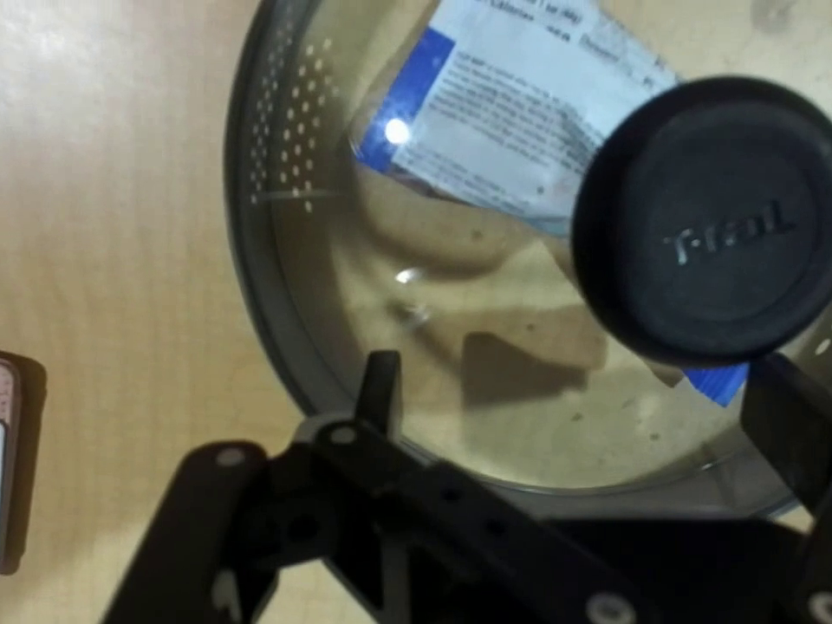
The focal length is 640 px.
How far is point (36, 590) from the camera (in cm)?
21.5
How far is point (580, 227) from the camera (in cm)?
11.6
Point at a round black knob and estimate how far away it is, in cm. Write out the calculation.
Location: (717, 219)
Opposite edges: (685, 365), (749, 79)
Span in the image = √((749 - 685)² + (365 - 79)²) = 293 px
Real span ≈ 5.2 cm
Distance from the camera = focal length × real span / span in the image = 640 × 5.2 / 293 = 11.4 cm
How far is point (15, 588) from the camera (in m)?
0.215
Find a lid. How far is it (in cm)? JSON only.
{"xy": [416, 263], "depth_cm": 19.4}
